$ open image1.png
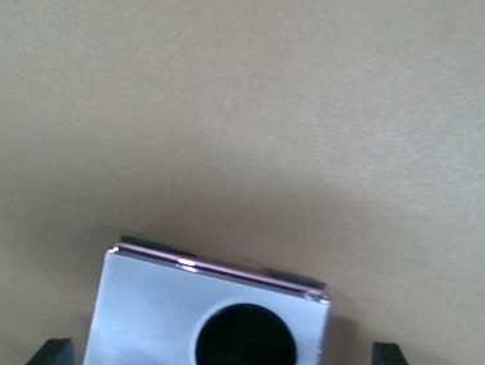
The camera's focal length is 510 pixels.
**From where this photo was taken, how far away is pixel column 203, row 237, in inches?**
Roughly 7.1 inches.

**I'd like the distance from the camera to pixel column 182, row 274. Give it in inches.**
Roughly 6.3 inches.

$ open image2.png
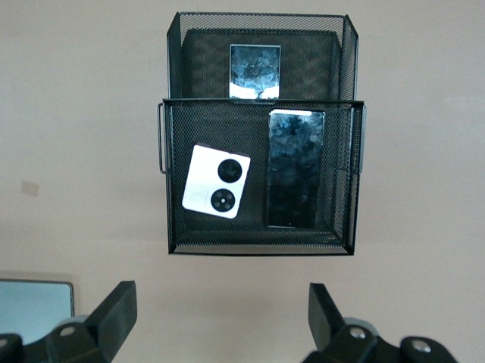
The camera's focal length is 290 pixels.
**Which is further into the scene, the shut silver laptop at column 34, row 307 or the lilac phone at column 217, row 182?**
The shut silver laptop.

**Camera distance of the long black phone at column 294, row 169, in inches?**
Roughly 15.1 inches.

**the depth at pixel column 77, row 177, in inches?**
Roughly 20.6 inches.

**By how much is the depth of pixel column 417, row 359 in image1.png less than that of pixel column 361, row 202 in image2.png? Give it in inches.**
14.4 inches.

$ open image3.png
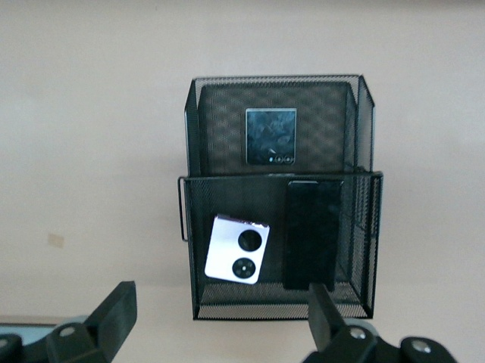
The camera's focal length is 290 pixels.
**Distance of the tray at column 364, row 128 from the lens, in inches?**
Roughly 16.1 inches.

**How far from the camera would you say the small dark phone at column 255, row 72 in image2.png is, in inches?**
Roughly 16.9 inches.

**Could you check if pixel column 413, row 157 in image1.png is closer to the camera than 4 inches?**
No.

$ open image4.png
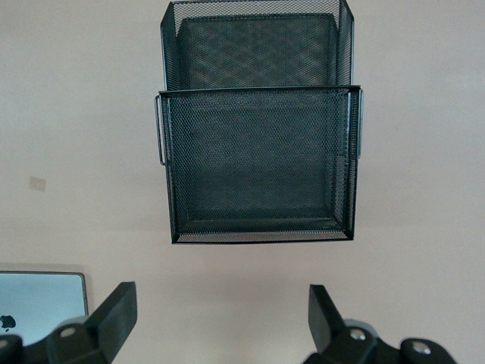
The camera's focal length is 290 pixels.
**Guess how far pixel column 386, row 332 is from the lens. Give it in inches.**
Roughly 23.3 inches.

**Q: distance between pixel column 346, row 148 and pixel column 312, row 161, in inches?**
Roughly 4.6 inches.

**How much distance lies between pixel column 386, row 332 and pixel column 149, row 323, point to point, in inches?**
Roughly 19.0 inches.

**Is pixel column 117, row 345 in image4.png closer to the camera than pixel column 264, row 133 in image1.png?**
Yes.

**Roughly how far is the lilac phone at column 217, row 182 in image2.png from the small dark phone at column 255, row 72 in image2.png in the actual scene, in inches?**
Roughly 6.9 inches.

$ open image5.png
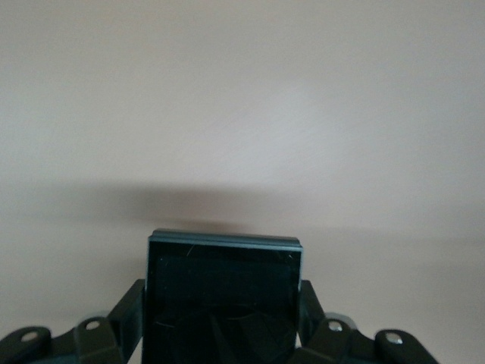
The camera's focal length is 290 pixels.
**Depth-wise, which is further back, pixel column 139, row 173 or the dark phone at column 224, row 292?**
Pixel column 139, row 173.

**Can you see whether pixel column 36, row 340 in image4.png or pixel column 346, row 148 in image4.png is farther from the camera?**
Pixel column 36, row 340 in image4.png.

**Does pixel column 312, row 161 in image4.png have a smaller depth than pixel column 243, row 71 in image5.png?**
No.

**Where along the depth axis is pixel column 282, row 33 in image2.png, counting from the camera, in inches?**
Roughly 19.3 inches.

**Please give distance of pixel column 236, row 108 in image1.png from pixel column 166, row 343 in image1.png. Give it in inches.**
Roughly 3.2 inches.

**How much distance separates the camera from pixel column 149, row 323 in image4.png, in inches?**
Roughly 23.4 inches.

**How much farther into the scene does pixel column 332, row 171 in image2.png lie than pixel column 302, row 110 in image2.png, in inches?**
Roughly 4.4 inches.

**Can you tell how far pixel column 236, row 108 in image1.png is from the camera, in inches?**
Roughly 7.0 inches.

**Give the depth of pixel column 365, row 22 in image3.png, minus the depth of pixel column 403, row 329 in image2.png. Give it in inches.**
-3.8 inches.

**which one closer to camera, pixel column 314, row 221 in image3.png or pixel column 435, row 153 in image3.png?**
Pixel column 314, row 221 in image3.png.

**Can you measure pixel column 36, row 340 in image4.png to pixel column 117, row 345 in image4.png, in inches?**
Roughly 25.7 inches.

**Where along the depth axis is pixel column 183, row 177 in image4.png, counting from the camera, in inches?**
Roughly 17.4 inches.

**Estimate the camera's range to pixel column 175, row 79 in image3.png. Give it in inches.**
Roughly 19.5 inches.

